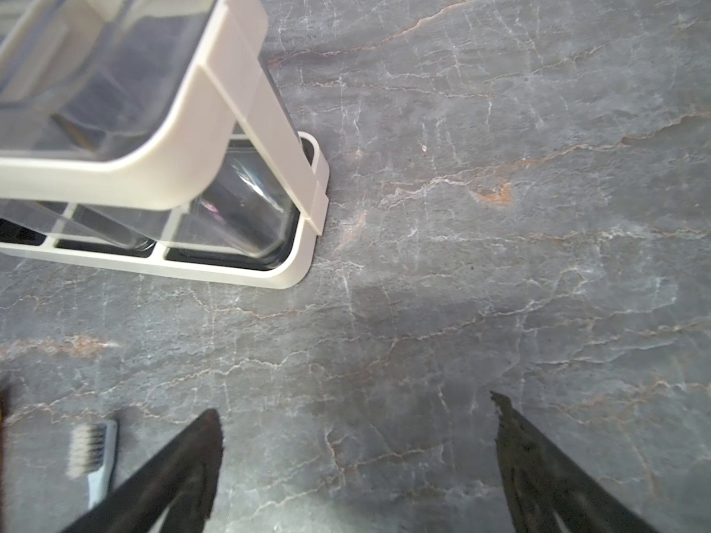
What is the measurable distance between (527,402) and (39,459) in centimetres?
24.0

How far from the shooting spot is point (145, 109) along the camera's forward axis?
0.07 metres

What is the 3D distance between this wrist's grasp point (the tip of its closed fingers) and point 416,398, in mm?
45

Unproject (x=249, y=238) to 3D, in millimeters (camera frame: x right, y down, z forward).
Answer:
(-46, -11, 129)

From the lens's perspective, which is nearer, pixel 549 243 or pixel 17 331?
pixel 549 243

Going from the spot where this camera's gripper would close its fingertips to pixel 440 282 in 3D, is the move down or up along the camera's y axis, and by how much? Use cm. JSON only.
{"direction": "up", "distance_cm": 4.1}

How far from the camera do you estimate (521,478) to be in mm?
91

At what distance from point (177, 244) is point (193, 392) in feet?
0.23

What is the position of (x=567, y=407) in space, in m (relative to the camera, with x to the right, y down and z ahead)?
(0.086, 0.053, 0.122)

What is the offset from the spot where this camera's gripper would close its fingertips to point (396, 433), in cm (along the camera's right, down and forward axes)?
(1.7, 1.9, 3.4)

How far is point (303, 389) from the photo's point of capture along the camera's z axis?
0.14 metres

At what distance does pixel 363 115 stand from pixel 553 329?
15.1cm

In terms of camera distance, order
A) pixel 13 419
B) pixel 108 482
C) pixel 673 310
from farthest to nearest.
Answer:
pixel 13 419, pixel 108 482, pixel 673 310

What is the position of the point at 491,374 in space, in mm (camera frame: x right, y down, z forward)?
(59, 43, 130)

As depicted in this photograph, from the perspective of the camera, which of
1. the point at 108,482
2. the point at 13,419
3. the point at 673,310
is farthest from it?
the point at 13,419

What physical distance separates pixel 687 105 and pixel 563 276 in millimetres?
112

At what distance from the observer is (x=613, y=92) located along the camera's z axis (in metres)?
0.16

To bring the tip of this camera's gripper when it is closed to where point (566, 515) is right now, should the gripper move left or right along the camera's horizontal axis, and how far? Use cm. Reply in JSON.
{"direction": "right", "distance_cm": 4.9}

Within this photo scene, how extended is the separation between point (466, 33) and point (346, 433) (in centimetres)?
23.2

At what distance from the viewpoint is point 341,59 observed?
206 millimetres

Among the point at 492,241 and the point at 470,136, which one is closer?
the point at 492,241

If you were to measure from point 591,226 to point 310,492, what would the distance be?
17.0 centimetres

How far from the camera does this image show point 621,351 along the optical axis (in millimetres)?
124

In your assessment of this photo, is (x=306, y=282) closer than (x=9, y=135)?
No

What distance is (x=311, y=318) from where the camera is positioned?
0.15 m

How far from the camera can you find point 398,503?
0.12 metres

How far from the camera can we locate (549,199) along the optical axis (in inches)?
5.87
